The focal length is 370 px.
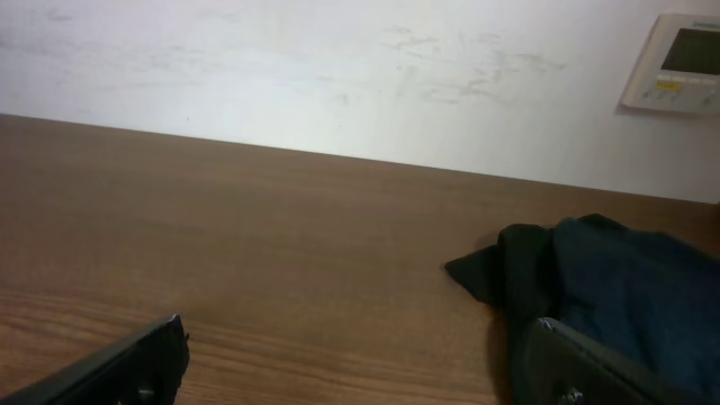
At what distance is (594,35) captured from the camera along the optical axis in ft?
1.640

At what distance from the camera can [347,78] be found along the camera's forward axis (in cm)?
56.4

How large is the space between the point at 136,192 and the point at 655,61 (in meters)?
0.699

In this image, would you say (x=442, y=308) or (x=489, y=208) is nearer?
(x=442, y=308)

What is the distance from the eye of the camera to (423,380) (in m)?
0.272

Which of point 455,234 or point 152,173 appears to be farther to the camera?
point 152,173

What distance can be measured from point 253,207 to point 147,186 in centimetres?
15.1

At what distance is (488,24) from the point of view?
1.673 ft

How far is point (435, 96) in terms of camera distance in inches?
22.20

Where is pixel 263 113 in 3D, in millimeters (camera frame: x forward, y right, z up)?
(601, -153, 145)

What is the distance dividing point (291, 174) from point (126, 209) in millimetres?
218

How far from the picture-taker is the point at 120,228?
398mm

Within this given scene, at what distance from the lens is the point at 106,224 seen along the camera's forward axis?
0.403 metres

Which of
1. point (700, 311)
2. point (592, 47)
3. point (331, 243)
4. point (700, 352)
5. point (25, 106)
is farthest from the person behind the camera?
point (25, 106)

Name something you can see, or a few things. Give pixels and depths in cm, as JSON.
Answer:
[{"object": "wall control panel", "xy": [674, 62], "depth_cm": 47.4}]

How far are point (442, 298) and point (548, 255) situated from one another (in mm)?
113

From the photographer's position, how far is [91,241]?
37.6 centimetres

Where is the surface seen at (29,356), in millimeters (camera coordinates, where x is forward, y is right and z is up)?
(260, -235, -111)
